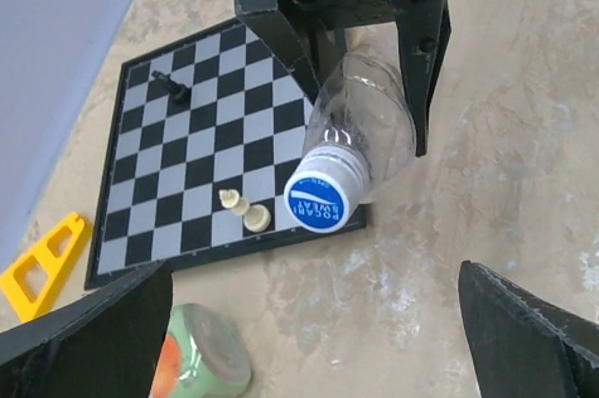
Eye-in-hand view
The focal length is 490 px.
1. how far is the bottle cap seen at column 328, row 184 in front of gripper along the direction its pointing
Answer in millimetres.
53 millimetres
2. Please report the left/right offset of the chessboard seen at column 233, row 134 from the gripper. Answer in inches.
left: 4.1 inches
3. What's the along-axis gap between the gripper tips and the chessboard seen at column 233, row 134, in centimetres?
31.7 centimetres
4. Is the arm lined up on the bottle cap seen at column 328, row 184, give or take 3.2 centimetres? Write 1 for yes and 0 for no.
1
